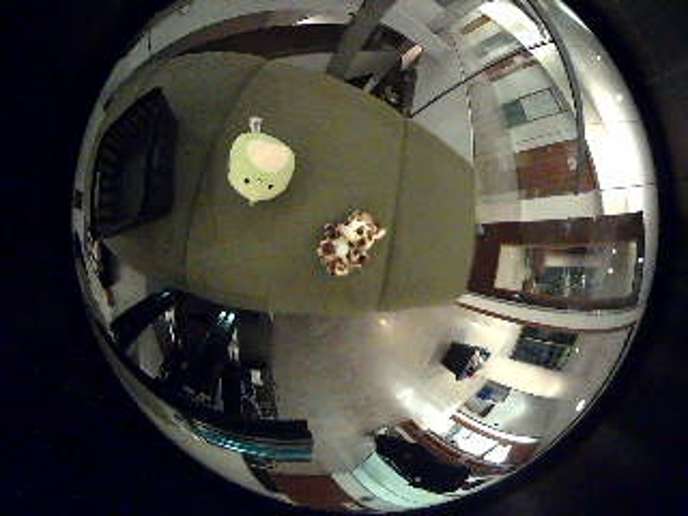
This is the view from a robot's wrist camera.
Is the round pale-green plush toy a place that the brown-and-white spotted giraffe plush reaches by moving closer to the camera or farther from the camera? closer
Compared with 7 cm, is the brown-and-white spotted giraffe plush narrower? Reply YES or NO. NO
